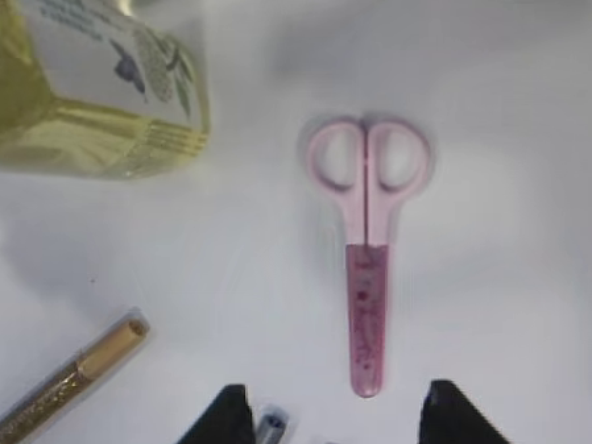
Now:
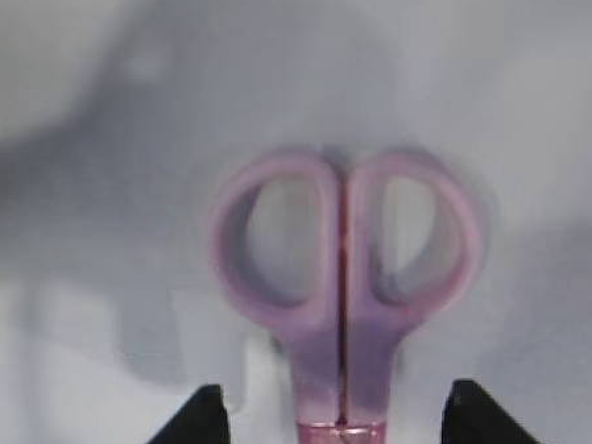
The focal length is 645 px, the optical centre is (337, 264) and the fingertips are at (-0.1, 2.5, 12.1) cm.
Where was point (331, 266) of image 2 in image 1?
[360, 172]
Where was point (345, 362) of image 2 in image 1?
[367, 215]
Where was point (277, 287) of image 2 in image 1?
[336, 181]
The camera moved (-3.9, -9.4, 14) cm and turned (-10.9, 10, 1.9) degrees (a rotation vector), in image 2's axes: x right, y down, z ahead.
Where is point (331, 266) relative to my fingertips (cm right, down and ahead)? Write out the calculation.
Match in image 1: (360, 172)
Lens distortion: small
Without the rotation = (360, 172) rotated by (10.9, -10, -1.9) degrees = (240, 41)
Disparity in y = 41 - 266 = -225 px
Pixels from centre = 41 - 264 = -223 px
Depth = (focal length * move down - pixels from centre * move ahead) / disparity = (645 * (-9.4) - (-223) * 14) / (-225) = (-6063 - (-3122)) / (-225) = -2941 / (-225) = 13.1 cm
Right of the camera = (x - centre x) * depth / focal length = (331 - 337) * 13.1 / 645 = -0.1 cm
Down from the camera = (y - centre y) * depth / focal length = (266 - 264) * 13.1 / 645 = 0.0 cm
From the fingertips = (right, down, depth) - fingertips = (-0.1, 0.0, 13.1) - (-0.1, 2.5, 12.1) = (0.0, -2.5, 1.0) cm
Between the fingers? no
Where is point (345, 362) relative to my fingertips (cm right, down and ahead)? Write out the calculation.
Match in image 1: (367, 215)
Lens distortion: small
Without the rotation = (367, 215) rotated by (10.9, -10, -1.9) degrees = (249, 88)
Disparity in y = 88 - 362 = -274 px
Pixels from centre = 88 - 264 = -176 px
Depth = (focal length * move down - pixels from centre * move ahead) / disparity = (645 * (-9.4) - (-176) * 14) / (-274) = (-6063 - (-2464)) / (-274) = -3599 / (-274) = 13.1 cm
Right of the camera = (x - centre x) * depth / focal length = (345 - 337) * 13.1 / 645 = 0.2 cm
Down from the camera = (y - centre y) * depth / focal length = (362 - 264) * 13.1 / 645 = 2.0 cm
From the fingertips = (right, down, depth) - fingertips = (0.2, 2.0, 13.1) - (-0.1, 2.5, 12.1) = (0.3, -0.5, 1.0) cm
Between the fingers? maybe
